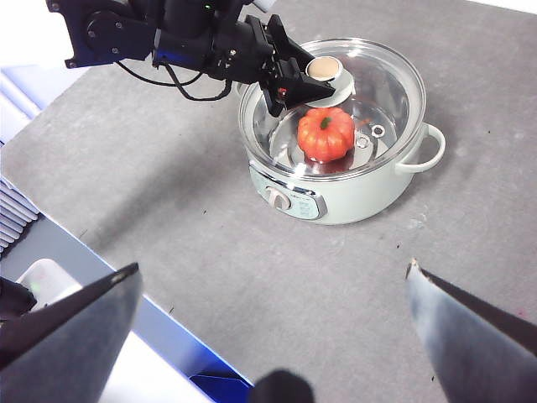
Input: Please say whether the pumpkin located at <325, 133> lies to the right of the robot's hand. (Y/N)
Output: Y.
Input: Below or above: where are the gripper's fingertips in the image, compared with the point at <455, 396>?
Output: The gripper's fingertips appear above the point at <455, 396> in the image.
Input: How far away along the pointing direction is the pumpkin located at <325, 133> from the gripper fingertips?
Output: The pumpkin located at <325, 133> is 383 mm ahead.
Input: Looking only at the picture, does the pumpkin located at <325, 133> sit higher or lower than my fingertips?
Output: In the picture, the pumpkin located at <325, 133> appears higher than the fingertips.
